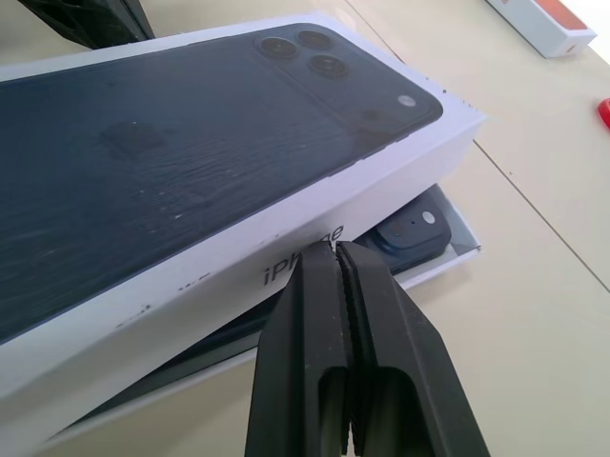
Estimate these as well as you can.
farther from viewpoint the point at (x=166, y=343) vs the box at (x=456, y=249) ... the box at (x=456, y=249)
farther from viewpoint the point at (x=527, y=184) vs the phone at (x=412, y=232) ... the point at (x=527, y=184)
farther from viewpoint the point at (x=368, y=138) vs the point at (x=581, y=31) ... the point at (x=581, y=31)
farther from viewpoint the point at (x=199, y=65) vs the point at (x=390, y=305) ... the point at (x=199, y=65)
